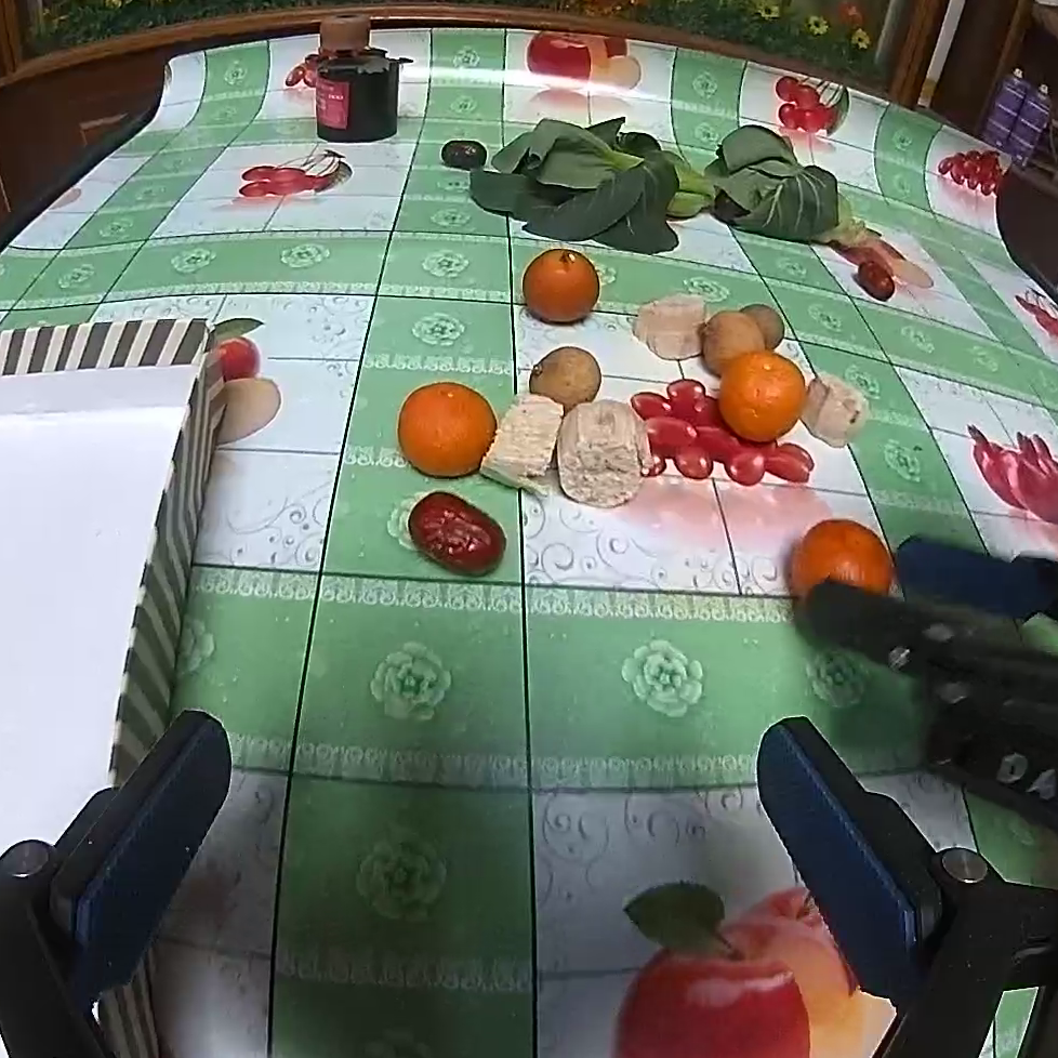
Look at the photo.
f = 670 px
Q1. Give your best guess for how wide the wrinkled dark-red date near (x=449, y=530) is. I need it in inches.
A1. 0.7 inches

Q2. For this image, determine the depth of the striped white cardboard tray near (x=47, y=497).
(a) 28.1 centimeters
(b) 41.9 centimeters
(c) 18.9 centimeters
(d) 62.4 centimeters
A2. c

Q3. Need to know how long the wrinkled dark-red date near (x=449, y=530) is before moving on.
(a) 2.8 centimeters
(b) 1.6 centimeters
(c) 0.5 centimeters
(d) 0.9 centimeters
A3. a

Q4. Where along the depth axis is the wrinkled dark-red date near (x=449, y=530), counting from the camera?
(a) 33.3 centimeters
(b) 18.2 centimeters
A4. b

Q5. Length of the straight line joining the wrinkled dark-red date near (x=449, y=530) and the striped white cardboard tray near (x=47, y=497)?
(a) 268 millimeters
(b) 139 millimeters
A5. b

